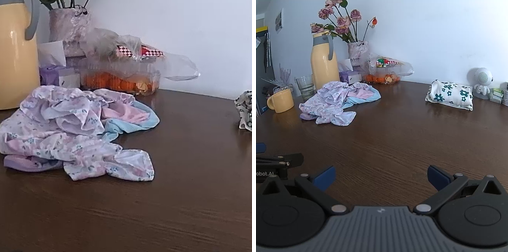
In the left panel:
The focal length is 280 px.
The crumpled clothes at [73, 135] and point [172, 40] are 49.7 centimeters apart.
In camera coordinates, point [23, 125] has a depth of 40.3 centimeters.
In camera coordinates, point [14, 136] has a depth of 33.9 centimeters.
Relative to the camera, the crumpled clothes at [73, 135] sits at a depth of 39.8 centimeters.
Along the camera's viewing axis, point [172, 40] is 76.5 centimeters out.
